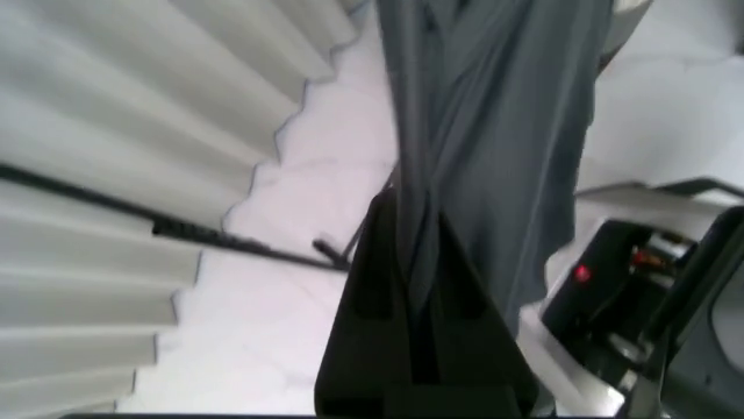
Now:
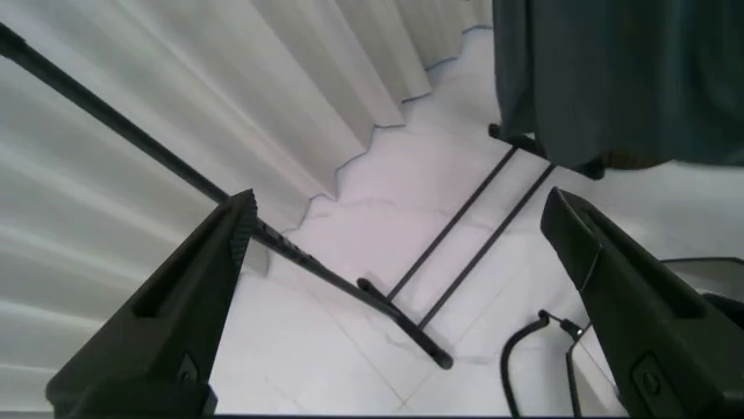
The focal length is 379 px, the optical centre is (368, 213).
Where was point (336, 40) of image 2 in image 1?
out of view
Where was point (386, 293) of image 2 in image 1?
[341, 250]
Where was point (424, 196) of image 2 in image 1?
[364, 149]
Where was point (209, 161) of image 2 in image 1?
[135, 152]
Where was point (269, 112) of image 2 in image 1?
[187, 90]
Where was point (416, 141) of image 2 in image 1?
[349, 93]
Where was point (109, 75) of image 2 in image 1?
out of view
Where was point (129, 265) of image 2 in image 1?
[80, 270]
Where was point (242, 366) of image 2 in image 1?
[219, 338]
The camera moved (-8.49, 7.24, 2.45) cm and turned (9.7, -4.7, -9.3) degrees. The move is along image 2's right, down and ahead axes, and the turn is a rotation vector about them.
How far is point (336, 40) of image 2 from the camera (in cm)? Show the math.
Match in image 1: out of view, so can't triangulate
Estimated depth ≈ 120.6 cm
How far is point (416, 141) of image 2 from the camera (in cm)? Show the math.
Match in image 1: (349, 93)
Lens distortion: small
With the camera's turn undone = (349, 93) rotated by (-9.7, 4.7, 9.3) degrees = (394, 161)
Shift in x = 394 - 416 = -22 px
Pixels from centre = 394 - 368 = 26 px
Depth = (focal length * move right - pixels from centre * move ahead) / shift = (379 * (-8.49) - 26 * 2.45) / (-22) = (-3217.71 - 63.7) / (-22) = -3281.41 / (-22) = 149.2 cm
